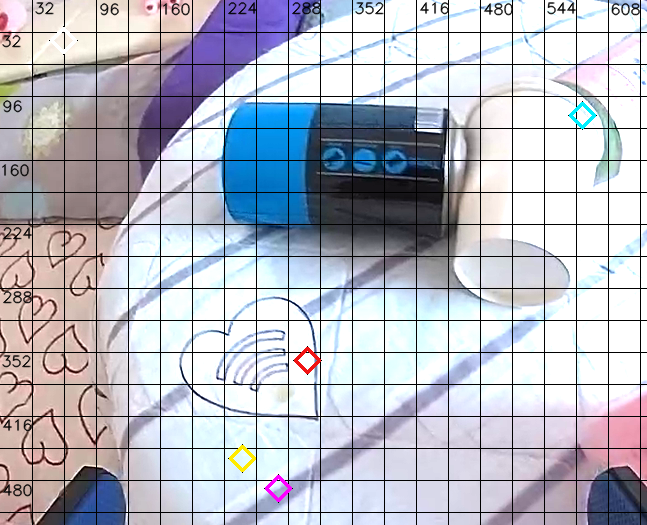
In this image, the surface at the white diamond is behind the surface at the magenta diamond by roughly 971mm.
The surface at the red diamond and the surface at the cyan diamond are 176mm apart.
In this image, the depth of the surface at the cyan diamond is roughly 246mm.
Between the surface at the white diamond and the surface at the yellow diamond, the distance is 1292mm.
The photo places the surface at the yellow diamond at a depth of 222mm.
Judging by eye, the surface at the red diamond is 247mm from the camera.
